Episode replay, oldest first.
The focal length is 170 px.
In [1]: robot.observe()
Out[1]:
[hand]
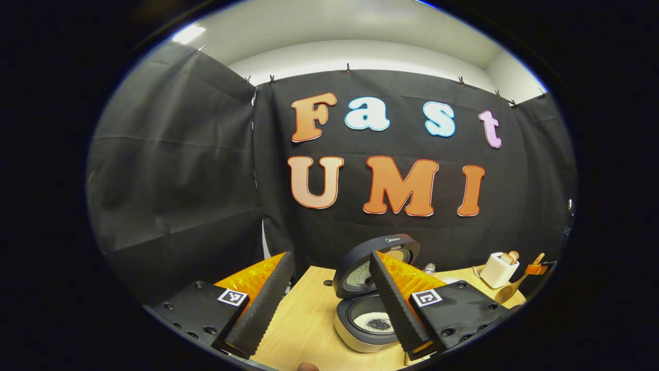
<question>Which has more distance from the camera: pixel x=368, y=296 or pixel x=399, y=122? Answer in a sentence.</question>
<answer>Of the pair pixel x=399, y=122 and pixel x=368, y=296, the one farther out is pixel x=399, y=122.</answer>
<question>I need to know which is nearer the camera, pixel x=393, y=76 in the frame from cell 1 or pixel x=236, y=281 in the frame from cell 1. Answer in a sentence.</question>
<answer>The nearer to the camera, of pixel x=393, y=76 in the frame from cell 1 and pixel x=236, y=281 in the frame from cell 1, is pixel x=236, y=281 in the frame from cell 1.</answer>
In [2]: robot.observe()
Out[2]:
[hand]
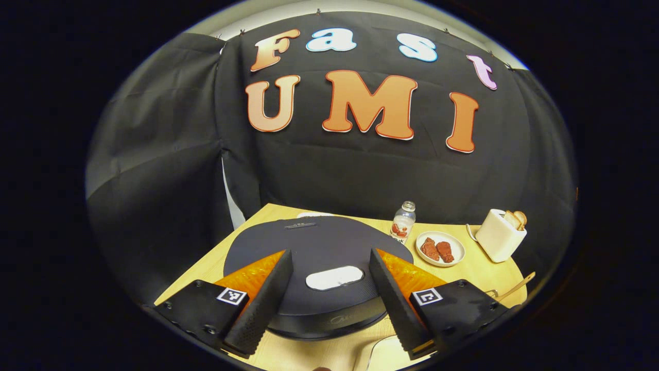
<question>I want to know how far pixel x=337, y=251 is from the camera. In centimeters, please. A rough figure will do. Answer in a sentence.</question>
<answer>The camera is separated from pixel x=337, y=251 by 18 cm.</answer>
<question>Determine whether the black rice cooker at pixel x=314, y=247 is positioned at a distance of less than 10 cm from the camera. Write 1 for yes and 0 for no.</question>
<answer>0</answer>
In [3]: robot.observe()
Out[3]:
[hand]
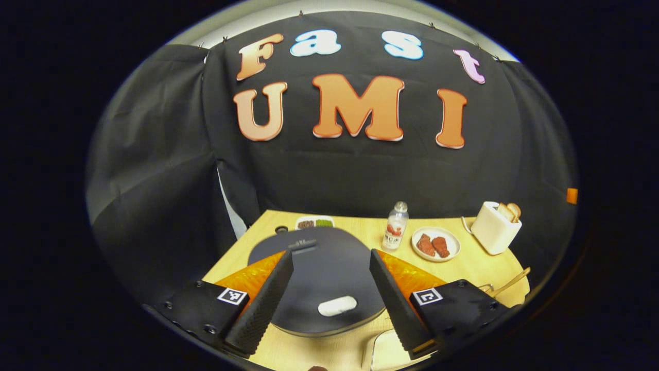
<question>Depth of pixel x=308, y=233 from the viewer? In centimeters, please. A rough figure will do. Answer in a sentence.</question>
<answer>From where the picture was taken, pixel x=308, y=233 is about 31 cm away.</answer>
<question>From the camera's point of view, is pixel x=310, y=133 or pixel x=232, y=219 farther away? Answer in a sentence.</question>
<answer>Between pixel x=310, y=133 and pixel x=232, y=219, the one that lies farther from the camera is pixel x=232, y=219.</answer>
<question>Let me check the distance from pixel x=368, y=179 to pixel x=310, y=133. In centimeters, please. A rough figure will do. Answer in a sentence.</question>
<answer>The distance separating pixel x=368, y=179 and pixel x=310, y=133 is roughly 33 cm.</answer>
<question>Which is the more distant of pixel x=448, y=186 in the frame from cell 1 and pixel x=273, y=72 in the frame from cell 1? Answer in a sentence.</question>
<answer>Depth comparison of pixel x=448, y=186 in the frame from cell 1 and pixel x=273, y=72 in the frame from cell 1: the farther is pixel x=273, y=72 in the frame from cell 1.</answer>
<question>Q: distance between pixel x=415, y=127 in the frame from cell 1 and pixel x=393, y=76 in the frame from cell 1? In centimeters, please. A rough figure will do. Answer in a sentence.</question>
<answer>The estimated distance from pixel x=393, y=76 in the frame from cell 1 to pixel x=415, y=127 in the frame from cell 1 is 40 cm.</answer>
